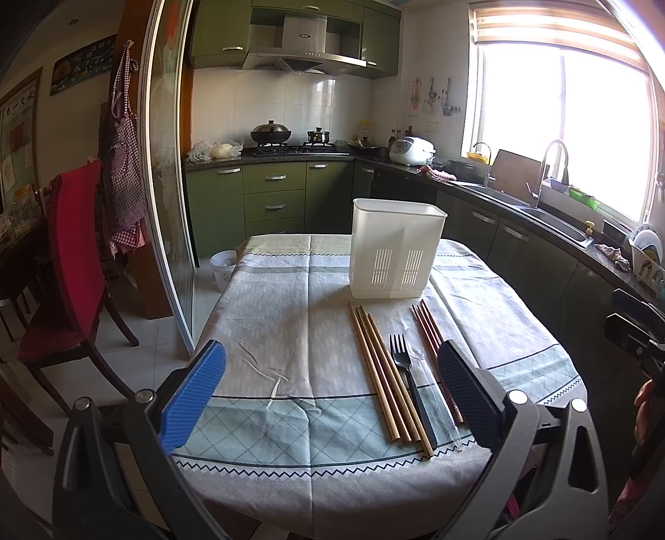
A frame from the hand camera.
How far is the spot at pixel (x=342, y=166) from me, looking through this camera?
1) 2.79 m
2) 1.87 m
2)
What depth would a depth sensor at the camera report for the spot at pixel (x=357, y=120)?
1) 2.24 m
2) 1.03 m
1)
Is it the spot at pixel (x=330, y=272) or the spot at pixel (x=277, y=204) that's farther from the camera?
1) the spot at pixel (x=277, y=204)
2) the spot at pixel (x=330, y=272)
1)
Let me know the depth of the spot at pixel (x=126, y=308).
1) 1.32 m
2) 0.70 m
1)
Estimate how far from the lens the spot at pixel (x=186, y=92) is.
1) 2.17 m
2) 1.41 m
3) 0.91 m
2)
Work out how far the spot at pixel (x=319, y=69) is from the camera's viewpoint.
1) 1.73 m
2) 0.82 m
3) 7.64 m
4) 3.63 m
1)
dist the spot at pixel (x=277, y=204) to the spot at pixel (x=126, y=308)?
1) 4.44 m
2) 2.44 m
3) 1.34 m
3)
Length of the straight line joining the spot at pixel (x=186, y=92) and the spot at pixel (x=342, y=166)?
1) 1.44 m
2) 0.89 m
1)
